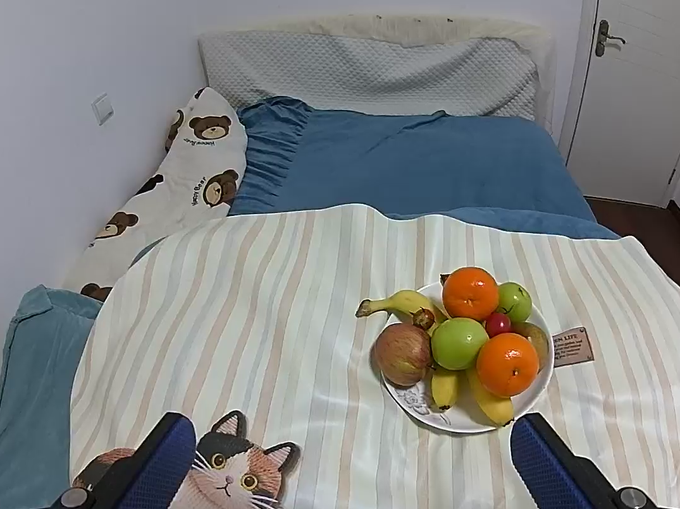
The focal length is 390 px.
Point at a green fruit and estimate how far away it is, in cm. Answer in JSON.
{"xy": [459, 340], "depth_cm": 37.7}
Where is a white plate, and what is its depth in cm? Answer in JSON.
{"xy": [462, 419], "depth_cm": 38.9}
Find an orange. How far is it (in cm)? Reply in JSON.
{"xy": [508, 359], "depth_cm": 33.5}
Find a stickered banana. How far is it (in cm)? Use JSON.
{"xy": [498, 408], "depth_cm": 35.6}
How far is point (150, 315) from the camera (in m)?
0.47
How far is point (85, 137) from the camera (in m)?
0.85
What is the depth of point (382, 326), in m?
0.46
